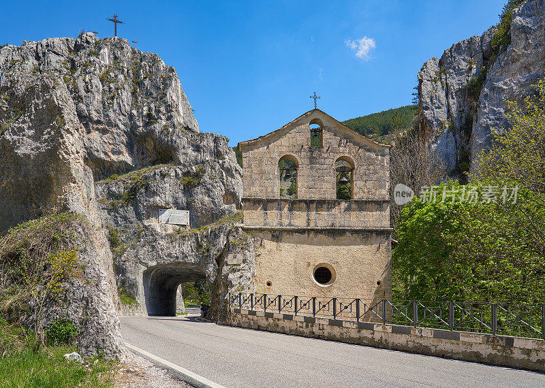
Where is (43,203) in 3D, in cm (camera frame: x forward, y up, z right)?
(928, -21, -515)

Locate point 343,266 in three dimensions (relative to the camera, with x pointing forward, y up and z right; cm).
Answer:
(1612, -283, 278)

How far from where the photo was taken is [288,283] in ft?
52.3

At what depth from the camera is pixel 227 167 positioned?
151 feet

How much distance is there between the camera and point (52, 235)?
27.1 ft

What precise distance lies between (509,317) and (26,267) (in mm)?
10080

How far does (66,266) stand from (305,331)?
7.35 meters

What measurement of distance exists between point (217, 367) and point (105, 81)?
4538cm

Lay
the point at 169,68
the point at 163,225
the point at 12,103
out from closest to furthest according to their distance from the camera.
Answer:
the point at 12,103, the point at 163,225, the point at 169,68

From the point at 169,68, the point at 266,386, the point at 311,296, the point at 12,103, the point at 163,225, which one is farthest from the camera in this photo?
the point at 169,68

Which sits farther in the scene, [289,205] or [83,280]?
[289,205]

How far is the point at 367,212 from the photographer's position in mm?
16500

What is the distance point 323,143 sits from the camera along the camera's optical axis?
55.2ft

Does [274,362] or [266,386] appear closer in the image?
[266,386]

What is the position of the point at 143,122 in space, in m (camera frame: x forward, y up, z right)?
(45.88, 7.98, -14.33)

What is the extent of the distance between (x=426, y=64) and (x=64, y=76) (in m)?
38.9

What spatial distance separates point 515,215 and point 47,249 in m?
14.2

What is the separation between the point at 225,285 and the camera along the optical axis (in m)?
16.3

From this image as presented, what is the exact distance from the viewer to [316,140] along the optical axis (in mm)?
59844

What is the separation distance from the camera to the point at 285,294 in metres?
15.9

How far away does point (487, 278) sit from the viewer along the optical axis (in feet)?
49.9

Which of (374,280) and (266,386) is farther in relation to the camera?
(374,280)

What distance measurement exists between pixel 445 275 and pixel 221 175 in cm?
3139
